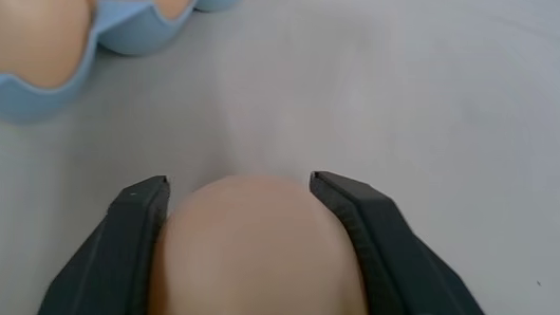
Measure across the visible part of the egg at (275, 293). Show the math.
Real span ≈ 3.3 cm
Endpoints: (152, 293), (364, 293)
Span in pixels = 364 − 152 = 212 px
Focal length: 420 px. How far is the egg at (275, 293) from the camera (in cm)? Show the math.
Depth = focal length × real span ÷ span in pixels = 420 × 3.3 ÷ 212 = 6.5 cm
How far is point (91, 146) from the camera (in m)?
0.128
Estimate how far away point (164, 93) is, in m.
0.145
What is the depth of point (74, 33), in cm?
11.5
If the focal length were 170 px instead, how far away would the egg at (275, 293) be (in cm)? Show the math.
Depth = focal length × real span ÷ span in pixels = 170 × 3.3 ÷ 212 = 2.6 cm
